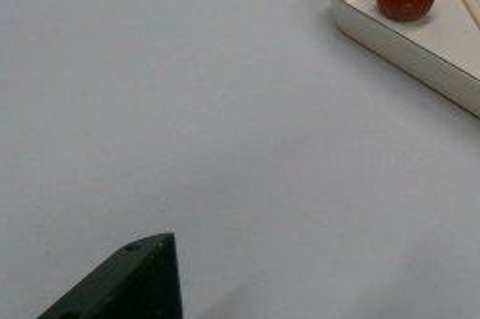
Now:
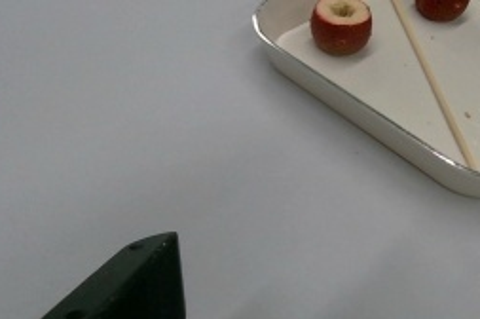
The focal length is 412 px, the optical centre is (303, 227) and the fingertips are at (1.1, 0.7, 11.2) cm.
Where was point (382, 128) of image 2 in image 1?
[446, 74]
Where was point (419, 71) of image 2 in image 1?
out of view
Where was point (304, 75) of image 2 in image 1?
[371, 28]
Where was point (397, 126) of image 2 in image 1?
[460, 69]
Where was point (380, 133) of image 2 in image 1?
[448, 86]
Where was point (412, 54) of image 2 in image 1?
[472, 22]
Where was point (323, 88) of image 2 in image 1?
[394, 43]
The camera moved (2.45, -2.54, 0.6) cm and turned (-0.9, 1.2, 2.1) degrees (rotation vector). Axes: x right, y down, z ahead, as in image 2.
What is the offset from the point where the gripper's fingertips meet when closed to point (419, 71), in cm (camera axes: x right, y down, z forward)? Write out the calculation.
Same point in image 1: out of view, so can't triangulate
Estimated depth ~ 19.7 cm
Right of the camera = (x - centre x) * depth / focal length = (419 - 303) * 19.7 / 412 = 5.5 cm
Down from the camera = (y - centre y) * depth / focal length = (71 - 227) * 19.7 / 412 = -7.5 cm
From the fingertips = (right, down, depth) - fingertips = (5.5, -7.5, 19.7) - (1.1, 0.7, 11.2) = (4.4, -8.2, 8.5) cm
Is that point where the fingertips would close? no
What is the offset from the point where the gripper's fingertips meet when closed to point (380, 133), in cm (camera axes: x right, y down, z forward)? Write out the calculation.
Same point in image 1: (448, 86)
Lens distortion: small
With the camera's turn undone = (448, 86) rotated by (0.9, -1.2, -2.1) degrees = (434, 75)
Shift in y = 75 - 133 = -58 px
Pixels from centre = 75 - 227 = -152 px
Depth = (focal length * move down - pixels from centre * move ahead) / shift = (412 * (-2.54) - (-152) * 0.6) / (-58) = (-1046.48 - (-91.2)) / (-58) = -955.28 / (-58) = 16.5 cm
Right of the camera = (x - centre x) * depth / focal length = (380 - 303) * 16.5 / 412 = 3.1 cm
Down from the camera = (y - centre y) * depth / focal length = (133 - 227) * 16.5 / 412 = -3.8 cm
From the fingertips = (right, down, depth) - fingertips = (3.1, -3.8, 16.5) - (1.1, 0.7, 11.2) = (2.0, -4.5, 5.3) cm
Is that point where the fingertips would close? no
